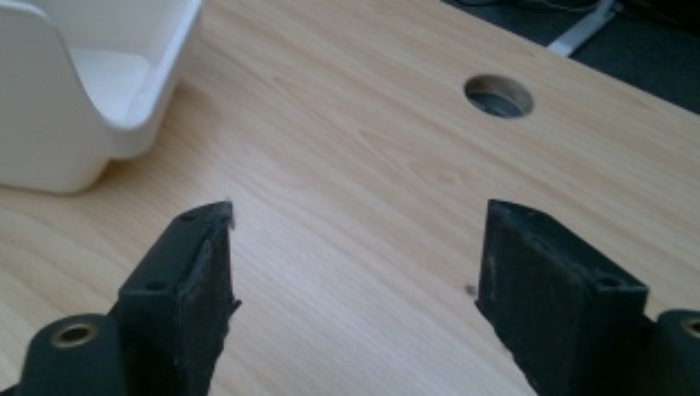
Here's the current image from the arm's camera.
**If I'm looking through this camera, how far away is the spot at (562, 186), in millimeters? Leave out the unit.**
304

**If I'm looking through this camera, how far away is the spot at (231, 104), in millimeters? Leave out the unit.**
309

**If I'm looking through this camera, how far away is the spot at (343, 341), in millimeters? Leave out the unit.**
222

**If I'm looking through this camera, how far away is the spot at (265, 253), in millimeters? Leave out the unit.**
243

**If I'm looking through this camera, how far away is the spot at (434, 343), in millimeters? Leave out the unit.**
229

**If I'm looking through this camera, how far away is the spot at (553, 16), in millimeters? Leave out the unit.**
1625

